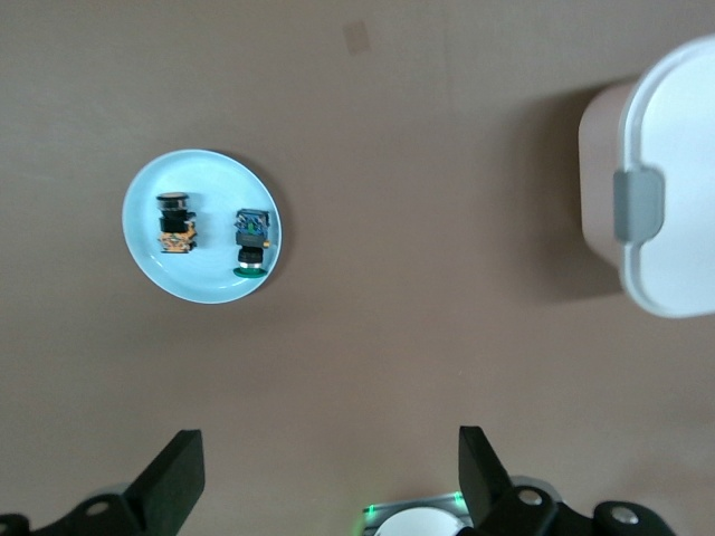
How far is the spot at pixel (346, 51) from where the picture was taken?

About 0.463 m.

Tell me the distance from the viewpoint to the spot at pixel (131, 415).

About 0.611 m.

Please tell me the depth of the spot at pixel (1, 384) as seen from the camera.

About 0.592 m.

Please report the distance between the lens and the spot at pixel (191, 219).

About 0.505 m.

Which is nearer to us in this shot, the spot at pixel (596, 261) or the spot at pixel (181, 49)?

The spot at pixel (181, 49).

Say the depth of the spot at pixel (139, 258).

About 0.519 m.

